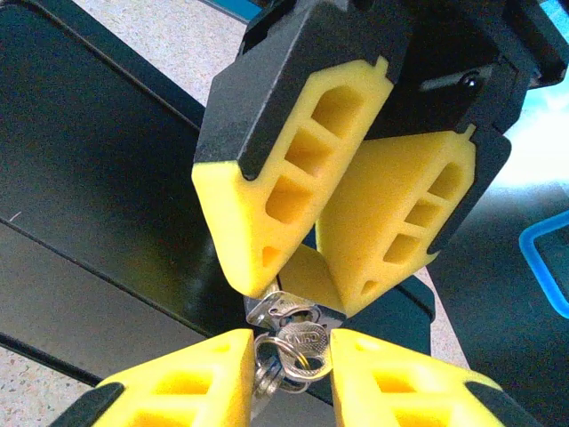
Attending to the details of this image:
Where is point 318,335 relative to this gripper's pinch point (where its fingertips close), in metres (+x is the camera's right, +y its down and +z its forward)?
(0.008, -0.001, 0.005)

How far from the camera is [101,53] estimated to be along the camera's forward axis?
13.3 centimetres

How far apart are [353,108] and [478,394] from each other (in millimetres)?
61

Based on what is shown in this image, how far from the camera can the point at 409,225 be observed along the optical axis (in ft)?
0.33

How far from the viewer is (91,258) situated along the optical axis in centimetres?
10.8

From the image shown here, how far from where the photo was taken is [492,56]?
8.7 cm

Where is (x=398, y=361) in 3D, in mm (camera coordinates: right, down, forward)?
(23, 30, 72)

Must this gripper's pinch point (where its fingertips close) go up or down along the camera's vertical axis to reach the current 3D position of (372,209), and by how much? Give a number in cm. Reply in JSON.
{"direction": "up", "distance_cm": 3.7}

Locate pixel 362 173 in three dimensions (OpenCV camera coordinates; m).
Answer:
(0.025, -0.014, 0.113)

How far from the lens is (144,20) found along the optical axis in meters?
0.43

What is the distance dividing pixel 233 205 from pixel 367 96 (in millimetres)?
38

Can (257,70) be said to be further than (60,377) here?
No

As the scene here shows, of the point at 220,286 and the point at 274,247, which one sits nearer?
the point at 274,247

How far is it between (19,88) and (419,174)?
0.418ft

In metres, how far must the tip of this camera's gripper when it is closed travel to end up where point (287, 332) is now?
0.004

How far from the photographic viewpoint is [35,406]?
20.7 cm

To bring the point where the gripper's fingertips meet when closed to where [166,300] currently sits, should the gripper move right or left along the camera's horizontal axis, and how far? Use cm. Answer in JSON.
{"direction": "left", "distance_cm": 4.2}

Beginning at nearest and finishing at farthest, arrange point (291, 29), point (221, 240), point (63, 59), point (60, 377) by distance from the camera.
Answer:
point (291, 29)
point (221, 240)
point (63, 59)
point (60, 377)

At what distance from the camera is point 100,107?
4.95 inches

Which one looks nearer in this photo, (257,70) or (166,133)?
(257,70)

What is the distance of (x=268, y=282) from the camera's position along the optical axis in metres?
0.09

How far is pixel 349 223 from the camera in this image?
0.11 metres

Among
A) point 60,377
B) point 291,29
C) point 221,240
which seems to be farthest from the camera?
point 60,377

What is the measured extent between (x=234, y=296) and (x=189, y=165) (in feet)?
0.18

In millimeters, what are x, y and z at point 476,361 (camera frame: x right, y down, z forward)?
(293, 221, 528)

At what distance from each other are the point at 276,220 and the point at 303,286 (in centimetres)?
2.3

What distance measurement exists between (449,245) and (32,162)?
0.59m
